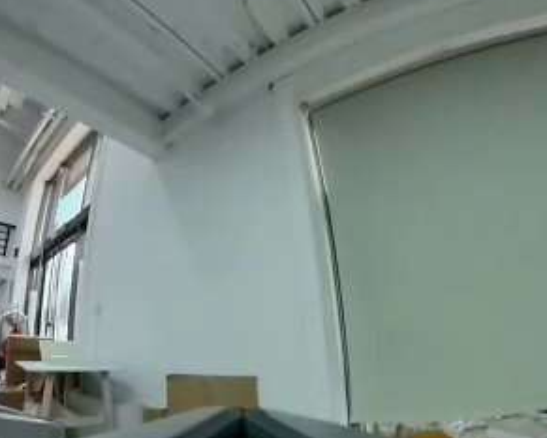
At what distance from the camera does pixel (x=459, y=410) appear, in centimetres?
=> About 92.5 centimetres.
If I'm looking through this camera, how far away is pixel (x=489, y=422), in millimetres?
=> About 846 millimetres.
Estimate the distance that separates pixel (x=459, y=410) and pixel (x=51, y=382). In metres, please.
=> About 2.037 metres.
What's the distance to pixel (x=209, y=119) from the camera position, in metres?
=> About 2.074 metres.
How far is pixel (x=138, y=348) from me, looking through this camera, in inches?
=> About 67.4 inches.
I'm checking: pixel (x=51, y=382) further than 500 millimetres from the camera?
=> Yes.
